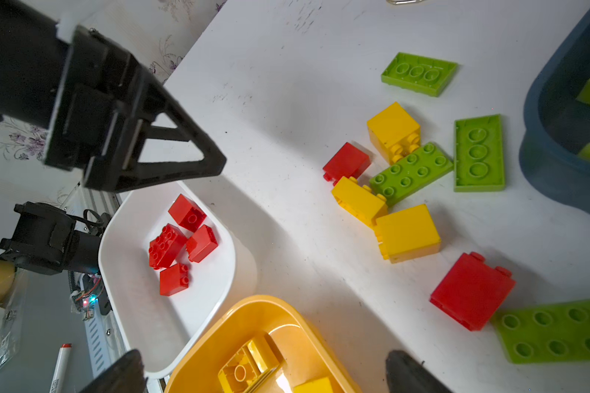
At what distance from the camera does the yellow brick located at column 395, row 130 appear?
23.5 centimeters from the camera.
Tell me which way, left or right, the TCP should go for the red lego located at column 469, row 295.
Right!
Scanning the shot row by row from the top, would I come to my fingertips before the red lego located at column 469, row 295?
No.
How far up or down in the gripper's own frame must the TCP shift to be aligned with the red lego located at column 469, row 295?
The TCP, moving up or down in the gripper frame to center on the red lego located at column 469, row 295, needs to go 3.1 centimeters down.
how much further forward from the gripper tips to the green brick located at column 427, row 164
That'd be 16.5 centimeters.
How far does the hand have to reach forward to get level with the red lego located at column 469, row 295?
6.6 centimeters from the fingertips.
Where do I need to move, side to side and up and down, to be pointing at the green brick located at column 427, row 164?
Move the gripper 15.5 centimeters to the right and 2.7 centimeters up.
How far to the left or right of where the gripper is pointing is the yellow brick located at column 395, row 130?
It comes to 12.7 centimeters to the right.
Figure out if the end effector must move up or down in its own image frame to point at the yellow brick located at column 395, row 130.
Move up in the image.
